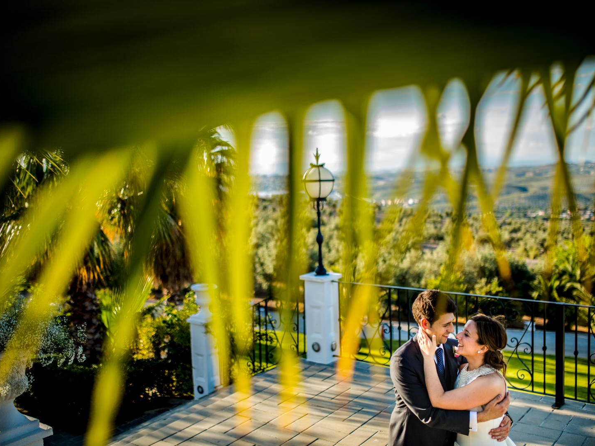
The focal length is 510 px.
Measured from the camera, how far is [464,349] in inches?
85.1

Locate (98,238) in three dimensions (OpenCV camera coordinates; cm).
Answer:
(-253, 20, 647)

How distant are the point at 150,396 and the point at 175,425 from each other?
2690mm

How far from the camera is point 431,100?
41 cm

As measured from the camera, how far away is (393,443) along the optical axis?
2.26m

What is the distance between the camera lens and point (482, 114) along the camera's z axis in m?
0.41

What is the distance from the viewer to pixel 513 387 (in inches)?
185

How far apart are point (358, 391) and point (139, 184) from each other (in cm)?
461

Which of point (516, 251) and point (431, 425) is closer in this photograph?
point (516, 251)

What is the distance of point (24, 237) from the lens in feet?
1.95

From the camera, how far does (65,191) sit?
55cm

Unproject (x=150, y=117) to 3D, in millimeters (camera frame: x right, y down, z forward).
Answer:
(-142, -102, 489)

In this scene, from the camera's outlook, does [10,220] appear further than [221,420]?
No

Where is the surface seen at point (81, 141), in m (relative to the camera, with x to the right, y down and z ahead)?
(-0.22, -0.08, 0.53)

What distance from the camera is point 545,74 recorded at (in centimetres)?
40

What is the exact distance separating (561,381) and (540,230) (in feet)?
14.6

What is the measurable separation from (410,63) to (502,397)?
2066mm

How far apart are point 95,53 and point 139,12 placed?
0.19ft

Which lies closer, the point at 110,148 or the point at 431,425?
the point at 110,148

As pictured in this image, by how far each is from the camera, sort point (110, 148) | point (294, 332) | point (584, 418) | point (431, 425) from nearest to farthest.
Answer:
point (110, 148) → point (431, 425) → point (584, 418) → point (294, 332)

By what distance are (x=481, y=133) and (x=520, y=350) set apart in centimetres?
1042

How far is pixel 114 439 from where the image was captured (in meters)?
4.27

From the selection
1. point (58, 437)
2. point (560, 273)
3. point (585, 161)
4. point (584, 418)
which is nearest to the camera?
point (585, 161)
